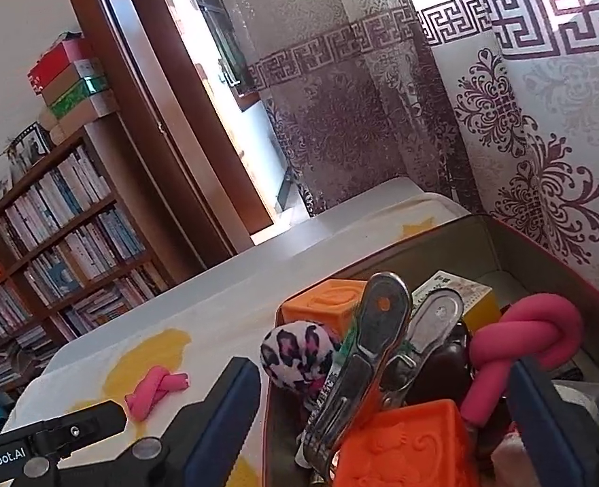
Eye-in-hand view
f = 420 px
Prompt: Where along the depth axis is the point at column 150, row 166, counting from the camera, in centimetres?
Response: ~152.7 cm

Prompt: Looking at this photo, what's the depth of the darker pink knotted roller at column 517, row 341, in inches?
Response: ~6.6 in

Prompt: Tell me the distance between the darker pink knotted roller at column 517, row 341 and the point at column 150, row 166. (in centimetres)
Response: ~155.8 cm

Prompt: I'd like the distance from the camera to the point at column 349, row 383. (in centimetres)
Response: ~16.8 cm

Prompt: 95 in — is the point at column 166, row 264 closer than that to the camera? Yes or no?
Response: yes

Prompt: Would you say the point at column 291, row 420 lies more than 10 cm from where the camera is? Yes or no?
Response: yes

